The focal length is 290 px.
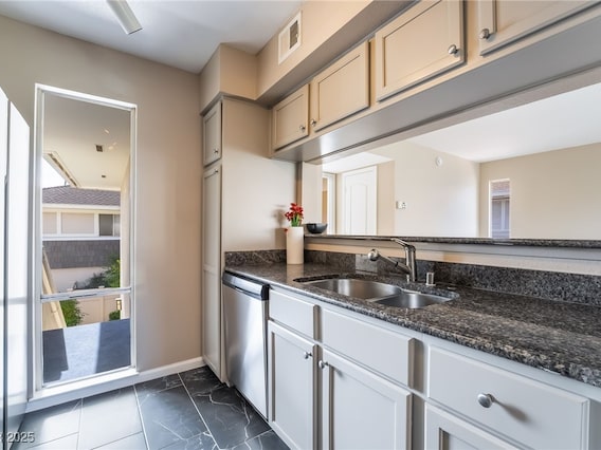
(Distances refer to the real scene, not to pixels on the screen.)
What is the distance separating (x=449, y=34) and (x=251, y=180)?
1575mm

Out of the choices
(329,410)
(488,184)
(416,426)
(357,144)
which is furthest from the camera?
(488,184)

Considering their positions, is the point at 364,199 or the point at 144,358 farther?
the point at 364,199

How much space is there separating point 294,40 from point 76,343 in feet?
8.68

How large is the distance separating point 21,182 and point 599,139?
227 inches

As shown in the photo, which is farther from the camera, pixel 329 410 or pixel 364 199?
pixel 364 199

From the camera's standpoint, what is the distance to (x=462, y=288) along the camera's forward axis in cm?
133

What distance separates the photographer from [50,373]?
2.06m

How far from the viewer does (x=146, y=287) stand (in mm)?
2277

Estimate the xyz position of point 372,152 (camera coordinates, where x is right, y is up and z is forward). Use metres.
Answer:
(0.87, 0.87, 3.43)

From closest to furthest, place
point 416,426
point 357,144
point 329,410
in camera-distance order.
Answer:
point 416,426
point 329,410
point 357,144

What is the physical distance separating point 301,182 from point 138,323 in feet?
5.50

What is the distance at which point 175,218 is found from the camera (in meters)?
2.39

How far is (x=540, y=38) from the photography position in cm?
85

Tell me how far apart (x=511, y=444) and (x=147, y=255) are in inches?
92.5

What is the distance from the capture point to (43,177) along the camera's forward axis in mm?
1996

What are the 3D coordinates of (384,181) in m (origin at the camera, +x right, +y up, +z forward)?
(1.14, 0.59, 3.85)

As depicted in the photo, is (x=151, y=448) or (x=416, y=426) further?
(x=151, y=448)

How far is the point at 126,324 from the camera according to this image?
7.53ft

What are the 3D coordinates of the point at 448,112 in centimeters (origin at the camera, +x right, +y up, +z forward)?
(74, 56, 141)

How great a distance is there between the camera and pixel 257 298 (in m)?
1.67

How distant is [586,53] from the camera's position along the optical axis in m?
0.89

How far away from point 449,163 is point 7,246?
4.80 meters
